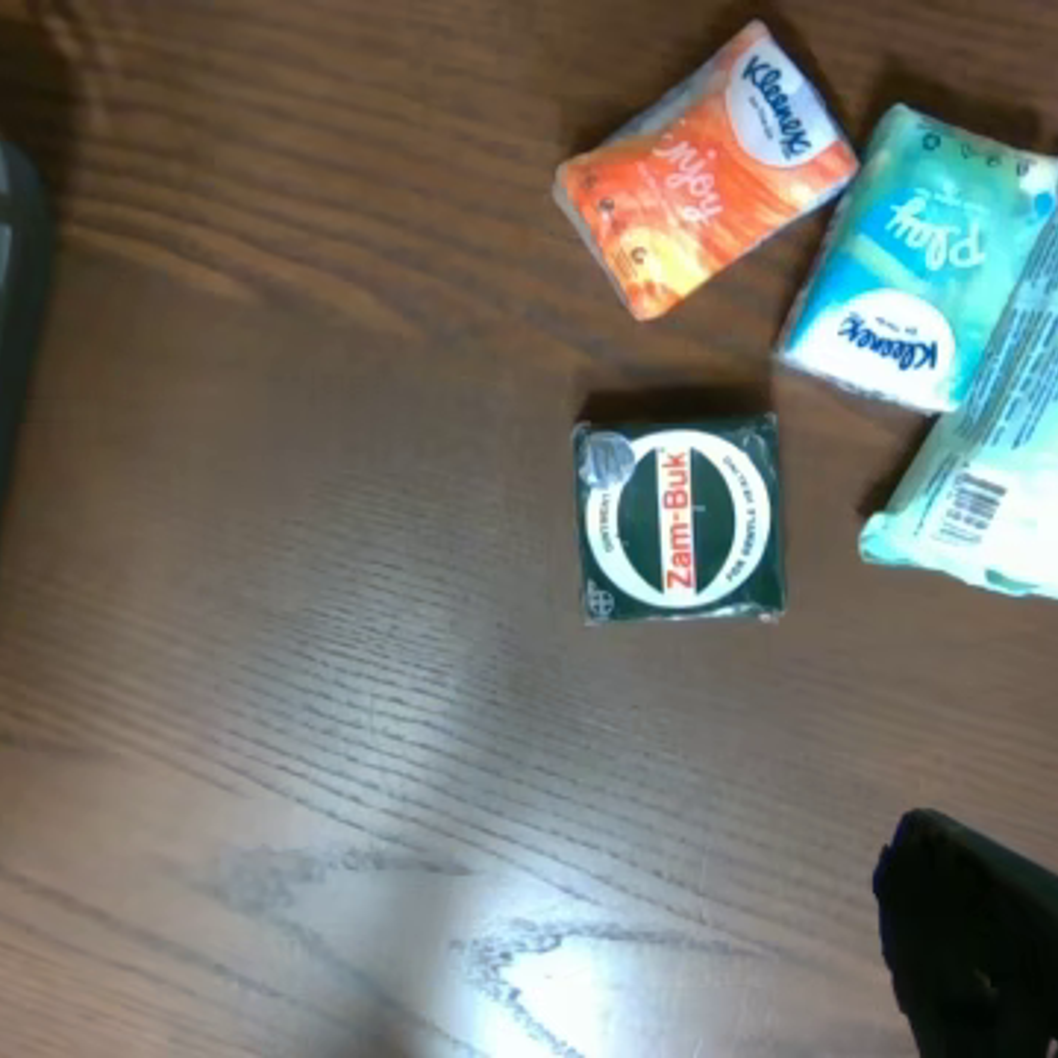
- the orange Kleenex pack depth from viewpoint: 27 centimeters
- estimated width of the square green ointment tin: 6 centimeters
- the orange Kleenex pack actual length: 7 centimeters
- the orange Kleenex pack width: 5 centimeters
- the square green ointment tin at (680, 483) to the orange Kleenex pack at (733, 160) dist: 9 centimeters
